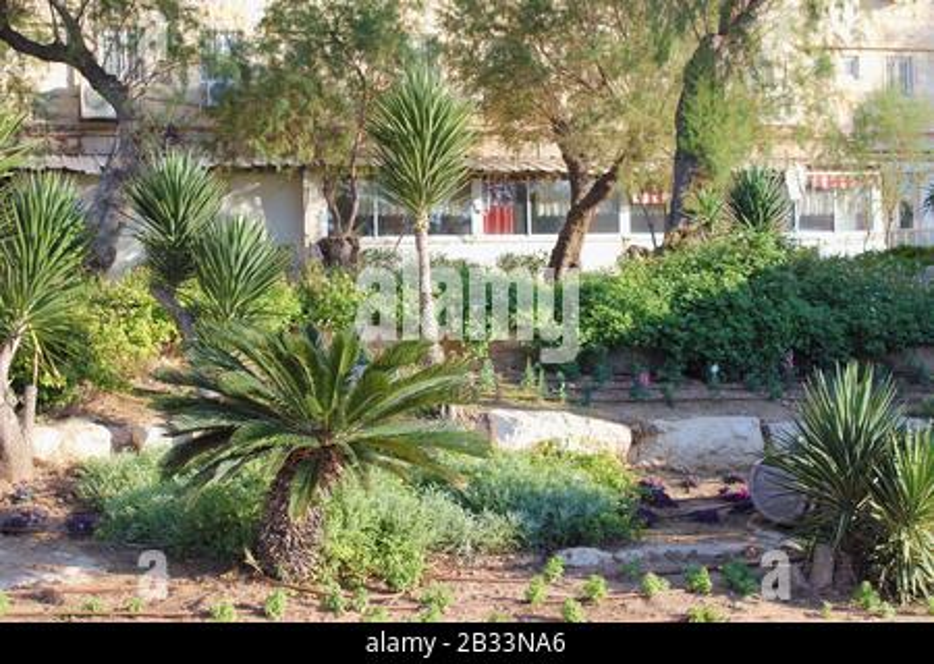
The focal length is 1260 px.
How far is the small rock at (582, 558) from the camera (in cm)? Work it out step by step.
Edges: (558, 556), (613, 556)
True size ≈ 38.6 cm
Size in the image = 613 - 558 = 55 px
Depth = focal length * true size / size in the image = 1260 * 38.6 / 55 = 884.3 cm
